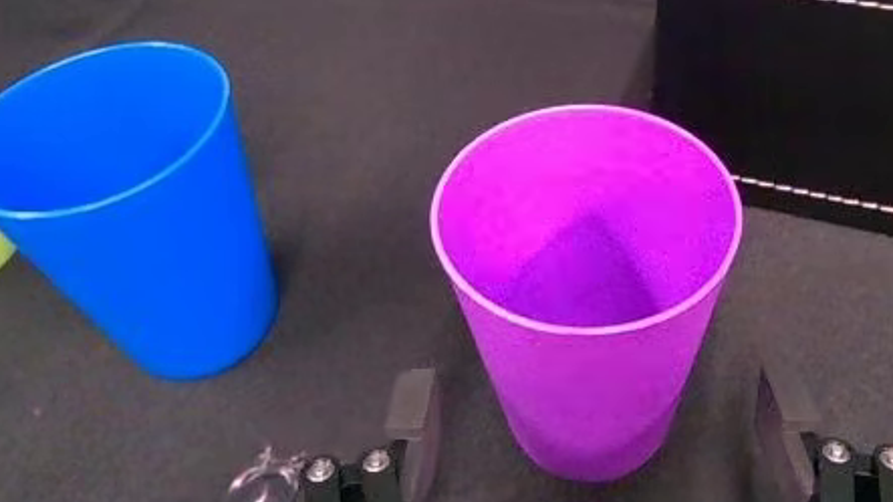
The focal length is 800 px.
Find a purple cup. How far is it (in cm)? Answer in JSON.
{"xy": [587, 220], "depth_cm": 20.7}
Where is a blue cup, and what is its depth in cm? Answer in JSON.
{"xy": [103, 162], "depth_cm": 22.6}
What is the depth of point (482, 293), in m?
0.195
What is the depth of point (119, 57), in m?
0.214
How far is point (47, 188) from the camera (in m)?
0.211
